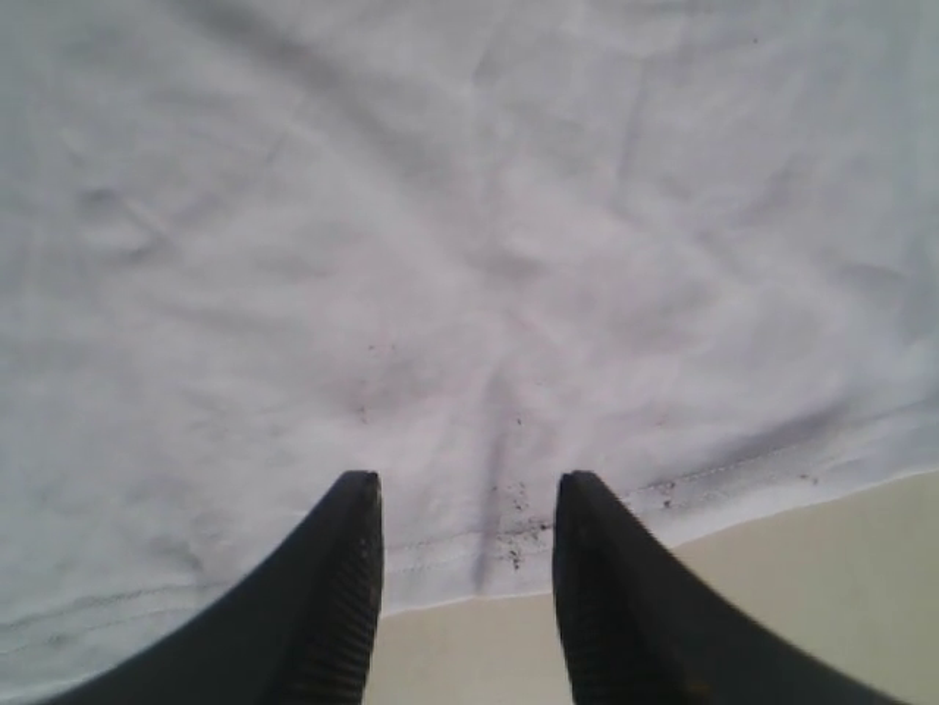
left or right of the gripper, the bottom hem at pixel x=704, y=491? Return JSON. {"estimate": "right"}
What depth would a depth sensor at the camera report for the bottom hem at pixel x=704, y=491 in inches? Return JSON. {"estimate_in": 8.8}
